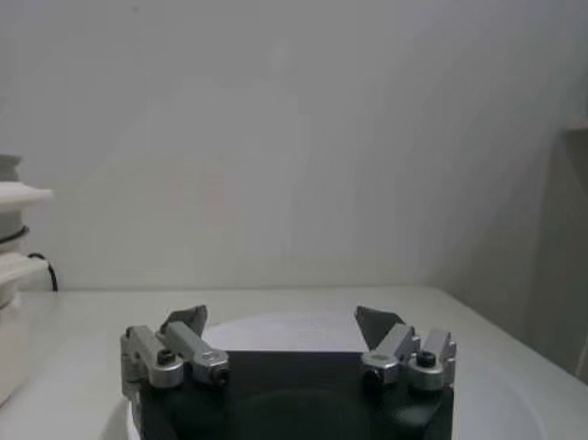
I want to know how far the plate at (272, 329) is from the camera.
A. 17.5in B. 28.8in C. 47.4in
A
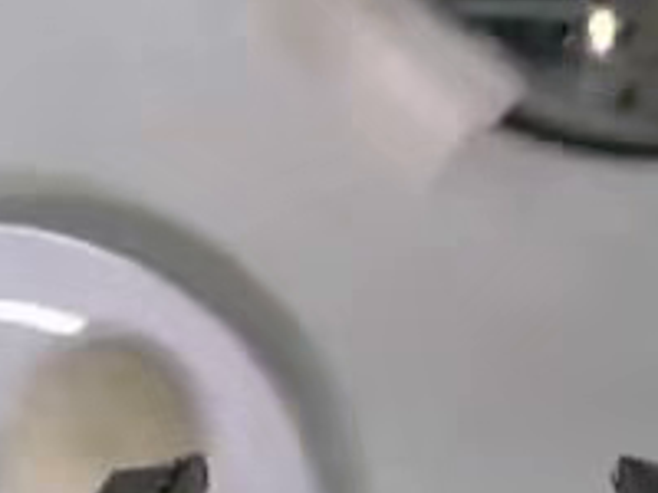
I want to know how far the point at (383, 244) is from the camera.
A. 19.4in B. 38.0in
A
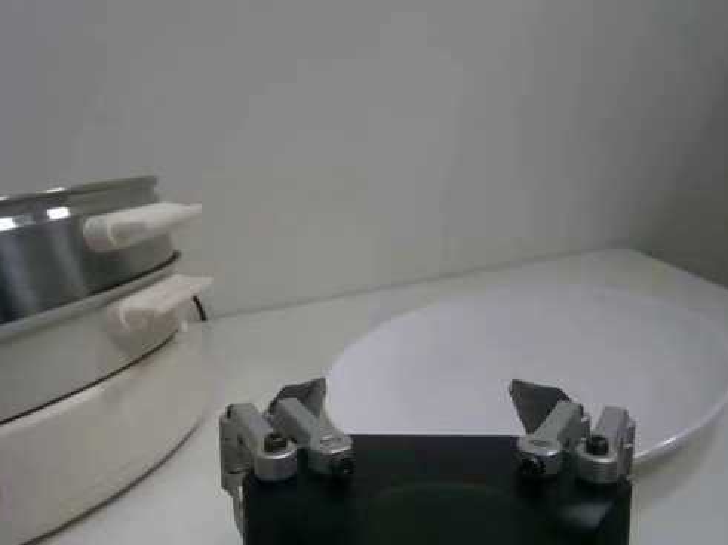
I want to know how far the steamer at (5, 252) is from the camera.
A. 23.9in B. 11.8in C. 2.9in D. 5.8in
B
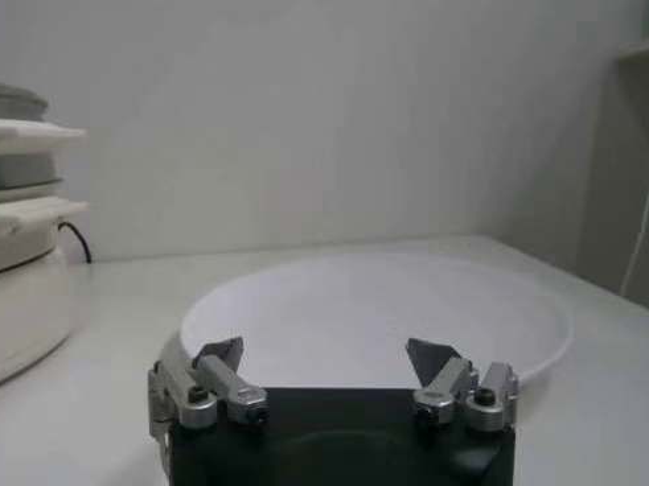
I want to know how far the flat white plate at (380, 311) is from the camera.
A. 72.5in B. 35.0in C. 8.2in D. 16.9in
D
